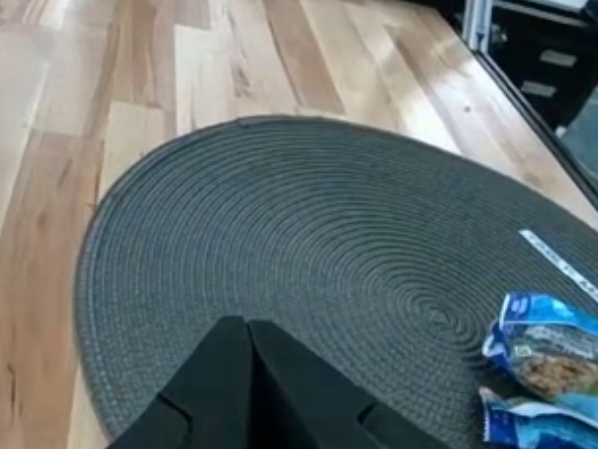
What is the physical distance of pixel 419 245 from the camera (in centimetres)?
39.4

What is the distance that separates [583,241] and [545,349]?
16.0 centimetres

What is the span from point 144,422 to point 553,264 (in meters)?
0.398

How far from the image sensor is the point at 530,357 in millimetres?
320

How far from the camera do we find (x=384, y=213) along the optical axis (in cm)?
40.8

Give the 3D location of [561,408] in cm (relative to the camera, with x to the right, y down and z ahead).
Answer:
(11.4, 8.1, 30.0)

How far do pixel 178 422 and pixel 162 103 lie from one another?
384 mm

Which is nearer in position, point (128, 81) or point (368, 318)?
point (368, 318)

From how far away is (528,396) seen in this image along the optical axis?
1.053 feet

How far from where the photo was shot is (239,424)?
0.068 meters

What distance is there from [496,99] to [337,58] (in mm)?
154

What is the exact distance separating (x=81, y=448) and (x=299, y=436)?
179 mm

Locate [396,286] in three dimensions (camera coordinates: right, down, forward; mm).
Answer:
(51, 34, 356)

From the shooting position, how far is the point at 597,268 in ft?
1.432

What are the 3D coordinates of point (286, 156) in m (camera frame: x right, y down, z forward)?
(-0.010, -0.044, 0.421)

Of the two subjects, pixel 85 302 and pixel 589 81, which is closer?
pixel 85 302

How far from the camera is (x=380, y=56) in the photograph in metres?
0.616

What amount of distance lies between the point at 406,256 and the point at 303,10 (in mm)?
358

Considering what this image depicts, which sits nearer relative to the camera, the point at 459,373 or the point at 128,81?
the point at 459,373

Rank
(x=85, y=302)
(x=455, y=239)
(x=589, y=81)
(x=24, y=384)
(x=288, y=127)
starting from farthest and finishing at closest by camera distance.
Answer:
(x=589, y=81)
(x=288, y=127)
(x=455, y=239)
(x=85, y=302)
(x=24, y=384)

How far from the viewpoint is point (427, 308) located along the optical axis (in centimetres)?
35.0

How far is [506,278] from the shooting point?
396 mm

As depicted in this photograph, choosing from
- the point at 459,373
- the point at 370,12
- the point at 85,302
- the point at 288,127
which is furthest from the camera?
the point at 370,12
